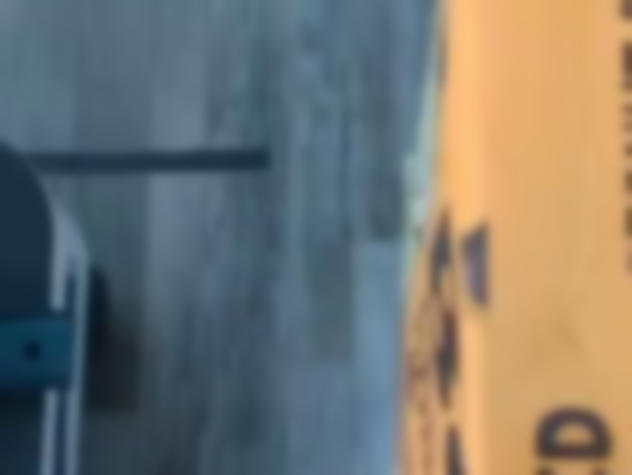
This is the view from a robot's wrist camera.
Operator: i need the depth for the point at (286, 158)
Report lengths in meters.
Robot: ~1.070 meters.
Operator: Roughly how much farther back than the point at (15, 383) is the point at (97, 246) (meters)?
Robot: ~0.376 meters.
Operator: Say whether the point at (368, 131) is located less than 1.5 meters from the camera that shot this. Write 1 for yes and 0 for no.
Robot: 1
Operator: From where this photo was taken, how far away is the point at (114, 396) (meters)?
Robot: ~1.028 meters.
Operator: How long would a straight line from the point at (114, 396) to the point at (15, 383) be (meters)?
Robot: ~0.350 meters.
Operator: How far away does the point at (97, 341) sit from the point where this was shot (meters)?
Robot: ~1.013 meters.
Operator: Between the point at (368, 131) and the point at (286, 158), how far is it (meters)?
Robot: ~0.074 meters.
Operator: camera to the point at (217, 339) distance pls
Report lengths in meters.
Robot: ~1.036 meters.
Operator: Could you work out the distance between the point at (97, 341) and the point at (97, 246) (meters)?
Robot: ~0.088 meters.
